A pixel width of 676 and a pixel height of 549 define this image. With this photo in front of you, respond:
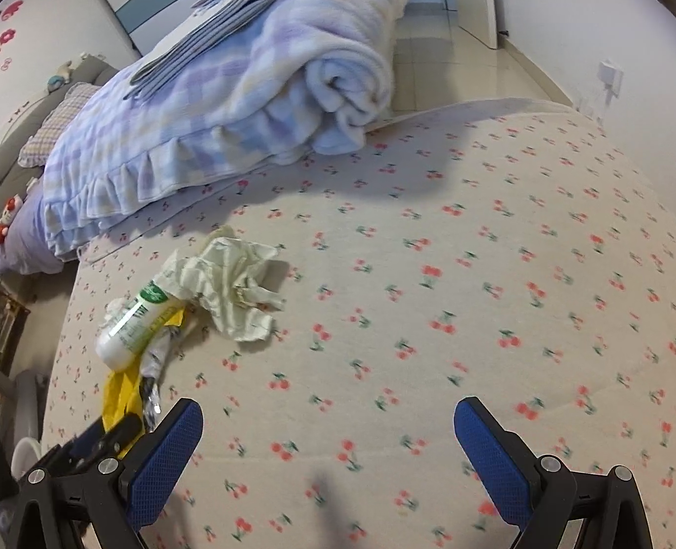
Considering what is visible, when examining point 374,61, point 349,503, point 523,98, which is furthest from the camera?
point 523,98

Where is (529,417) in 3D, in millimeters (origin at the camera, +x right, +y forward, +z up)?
(112, 135, -78)

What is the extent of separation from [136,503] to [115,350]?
0.192m

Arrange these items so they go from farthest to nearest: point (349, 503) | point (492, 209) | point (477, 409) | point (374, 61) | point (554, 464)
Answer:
point (492, 209) → point (374, 61) → point (349, 503) → point (477, 409) → point (554, 464)

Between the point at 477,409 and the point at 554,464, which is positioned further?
the point at 477,409

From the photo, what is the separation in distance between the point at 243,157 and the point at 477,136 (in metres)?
0.234

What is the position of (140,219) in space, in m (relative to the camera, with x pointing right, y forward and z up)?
(-0.255, 0.334, 0.081)

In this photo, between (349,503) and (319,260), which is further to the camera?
(319,260)

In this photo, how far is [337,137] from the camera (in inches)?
10.06

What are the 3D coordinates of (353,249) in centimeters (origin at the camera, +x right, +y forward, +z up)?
(1.1, 22.8, 1.9)

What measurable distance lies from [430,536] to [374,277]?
6.71 inches

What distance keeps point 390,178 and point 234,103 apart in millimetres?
153

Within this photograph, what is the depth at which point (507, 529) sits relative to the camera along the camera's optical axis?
0.337 feet

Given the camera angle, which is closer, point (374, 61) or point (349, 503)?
point (349, 503)

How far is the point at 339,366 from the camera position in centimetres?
18.3

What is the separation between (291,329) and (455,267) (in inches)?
4.79

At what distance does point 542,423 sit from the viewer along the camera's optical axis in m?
0.131

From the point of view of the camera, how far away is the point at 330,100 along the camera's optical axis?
205 mm

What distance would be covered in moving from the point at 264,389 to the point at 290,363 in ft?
0.082

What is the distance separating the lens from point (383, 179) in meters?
0.263

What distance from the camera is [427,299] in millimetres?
193

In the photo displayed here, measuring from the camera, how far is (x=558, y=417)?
0.129m

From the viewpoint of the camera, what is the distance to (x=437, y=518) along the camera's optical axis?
119mm
